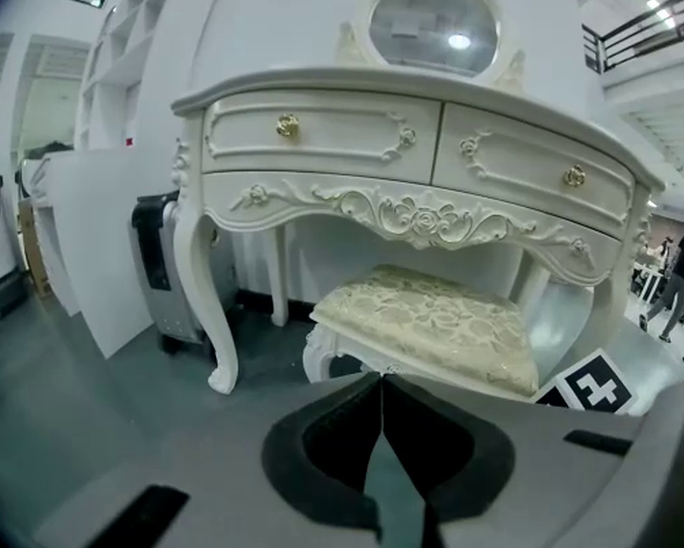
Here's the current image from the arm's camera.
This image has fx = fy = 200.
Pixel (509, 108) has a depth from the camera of 16.7 cm.
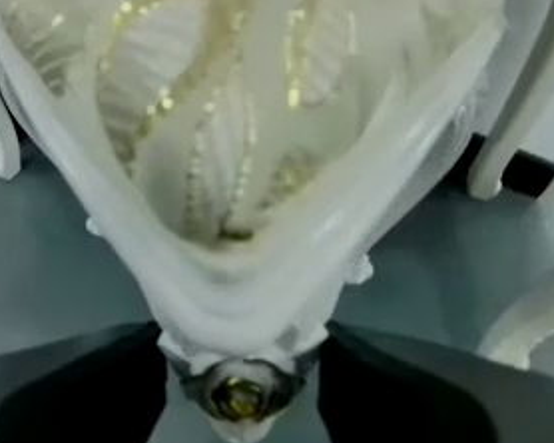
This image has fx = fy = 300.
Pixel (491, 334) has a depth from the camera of 46.3 cm.
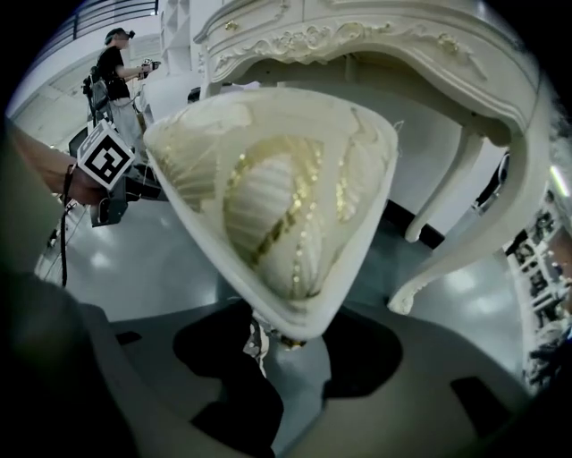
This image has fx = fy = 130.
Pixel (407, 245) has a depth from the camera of 53.5 cm.
